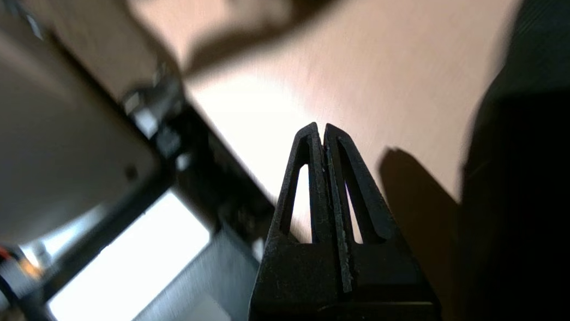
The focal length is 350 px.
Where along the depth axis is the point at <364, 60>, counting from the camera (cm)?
Around 20.1 centimetres.
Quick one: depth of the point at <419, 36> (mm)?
I'd estimate 193 millimetres.
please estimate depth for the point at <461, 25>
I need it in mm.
Looks like 188 millimetres.
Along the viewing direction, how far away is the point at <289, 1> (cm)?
21.1 centimetres.
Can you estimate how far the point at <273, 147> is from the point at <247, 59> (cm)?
Roughly 5.7 centimetres.
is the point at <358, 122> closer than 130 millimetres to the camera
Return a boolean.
false
